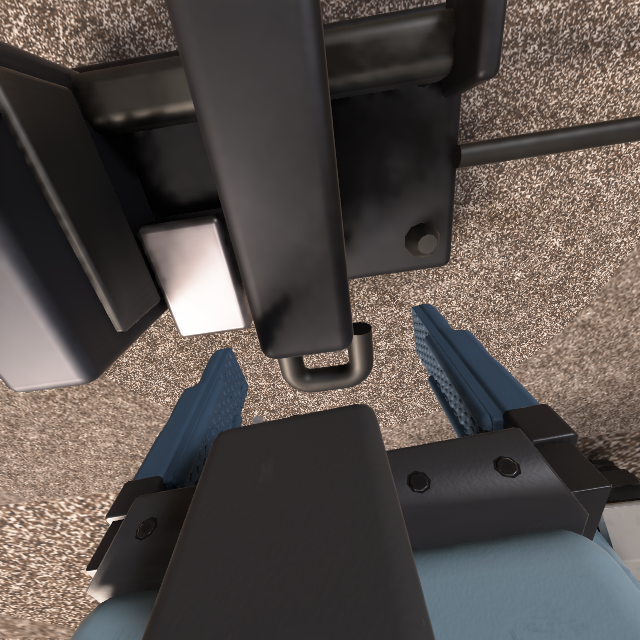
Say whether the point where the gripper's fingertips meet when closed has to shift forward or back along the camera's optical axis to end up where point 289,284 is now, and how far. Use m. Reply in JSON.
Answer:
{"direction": "back", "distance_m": 0.024}

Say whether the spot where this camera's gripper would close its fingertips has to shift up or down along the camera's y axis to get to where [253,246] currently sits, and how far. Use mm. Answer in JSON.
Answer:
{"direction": "up", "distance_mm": 47}

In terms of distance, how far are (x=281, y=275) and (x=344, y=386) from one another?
0.302 feet

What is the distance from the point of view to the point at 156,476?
0.292ft

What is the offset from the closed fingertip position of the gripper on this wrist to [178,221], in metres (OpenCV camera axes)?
(-0.098, -0.082, 0.040)

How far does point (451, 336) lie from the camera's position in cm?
11.6

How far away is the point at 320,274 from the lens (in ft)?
0.431

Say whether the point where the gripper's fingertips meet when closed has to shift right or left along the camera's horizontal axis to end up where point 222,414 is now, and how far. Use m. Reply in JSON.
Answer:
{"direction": "left", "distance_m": 0.046}

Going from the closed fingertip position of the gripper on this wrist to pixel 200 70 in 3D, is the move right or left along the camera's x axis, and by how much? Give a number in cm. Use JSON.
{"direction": "left", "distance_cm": 4.2}

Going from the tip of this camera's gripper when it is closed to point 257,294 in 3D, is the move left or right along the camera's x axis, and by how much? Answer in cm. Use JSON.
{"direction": "left", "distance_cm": 3.1}

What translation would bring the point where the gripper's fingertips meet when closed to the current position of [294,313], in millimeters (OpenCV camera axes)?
(-15, -19, -18)

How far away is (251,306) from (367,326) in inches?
2.91

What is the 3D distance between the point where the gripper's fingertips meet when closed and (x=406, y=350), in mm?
237

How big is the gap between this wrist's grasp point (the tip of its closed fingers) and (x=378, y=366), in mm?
237

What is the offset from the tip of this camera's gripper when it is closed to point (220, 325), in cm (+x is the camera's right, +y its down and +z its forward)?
(-8.1, -1.1, 7.4)

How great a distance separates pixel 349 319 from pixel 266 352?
0.150 ft

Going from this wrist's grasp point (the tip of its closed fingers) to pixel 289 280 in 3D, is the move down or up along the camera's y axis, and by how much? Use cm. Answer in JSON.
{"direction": "up", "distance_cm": 3.3}

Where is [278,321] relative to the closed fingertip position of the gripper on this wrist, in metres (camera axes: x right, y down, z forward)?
(-0.023, -0.015, -0.016)

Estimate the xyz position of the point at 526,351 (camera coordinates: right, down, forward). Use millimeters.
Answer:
(263, 40, 374)

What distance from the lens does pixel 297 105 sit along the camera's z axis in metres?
0.103
